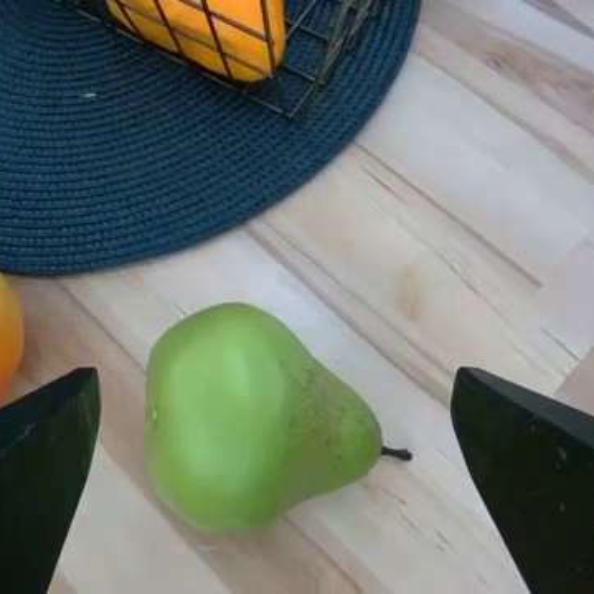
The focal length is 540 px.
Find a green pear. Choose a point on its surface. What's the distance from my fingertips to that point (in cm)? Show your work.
Where the fingertips would meet: at (281, 395), depth ~ 10.9 cm
Green pear: at (248, 418), depth ~ 15.8 cm
Ahead = object depth - fingertip depth = 15.8 - 10.9 = 4.9 cm
Right of the fingertips ~ -0.5 cm
Down from the fingertips ~ 1.5 cm
Distance = sqrt(ahead**2 + right**2 + down**2) = sqrt(4.9**2 + (-0.5)**2 + 1.5**2) = 5.1 cm
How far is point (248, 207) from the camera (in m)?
0.249
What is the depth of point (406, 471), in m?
0.209
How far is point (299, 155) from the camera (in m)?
0.255
